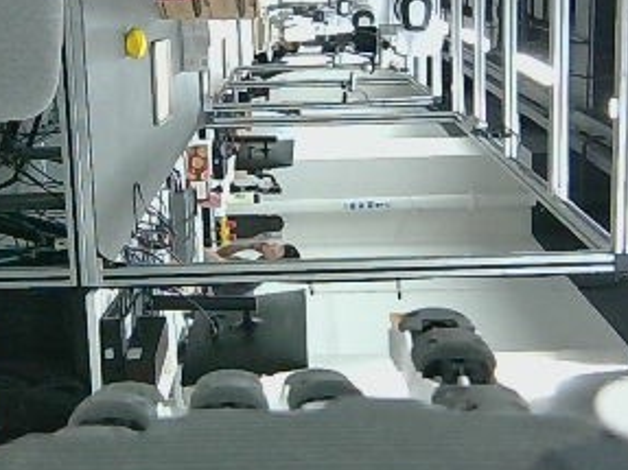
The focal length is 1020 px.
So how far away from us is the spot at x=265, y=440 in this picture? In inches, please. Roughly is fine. Approx. 5 inches
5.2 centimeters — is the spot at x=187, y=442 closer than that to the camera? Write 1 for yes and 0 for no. 0
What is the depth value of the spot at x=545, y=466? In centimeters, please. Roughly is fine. Approx. 10 centimeters
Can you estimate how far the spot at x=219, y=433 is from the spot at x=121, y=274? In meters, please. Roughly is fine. Approx. 1.79 meters
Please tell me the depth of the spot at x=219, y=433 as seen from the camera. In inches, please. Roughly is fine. Approx. 5 inches
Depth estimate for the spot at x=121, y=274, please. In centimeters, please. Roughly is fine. Approx. 187 centimeters
